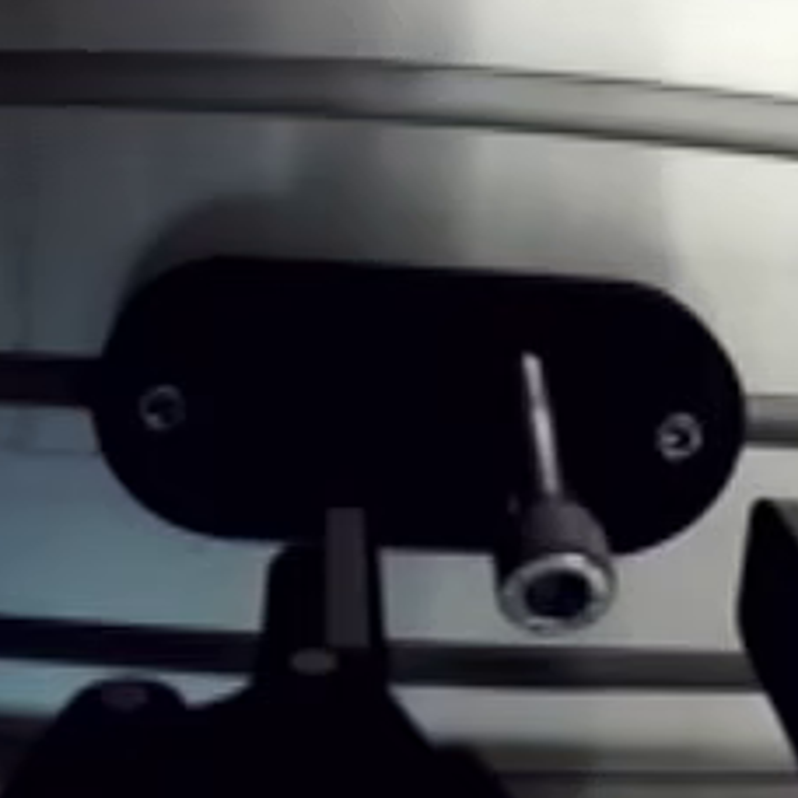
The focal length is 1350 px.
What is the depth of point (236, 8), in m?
0.196
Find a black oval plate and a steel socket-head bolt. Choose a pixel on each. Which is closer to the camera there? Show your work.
Black oval plate: at (288, 400), depth ≈ 20.6 cm
Steel socket-head bolt: at (544, 495), depth ≈ 18.2 cm
Comparison: 18.2 < 20.6
Answer: steel socket-head bolt
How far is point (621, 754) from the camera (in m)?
0.247
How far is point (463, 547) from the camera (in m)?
0.211
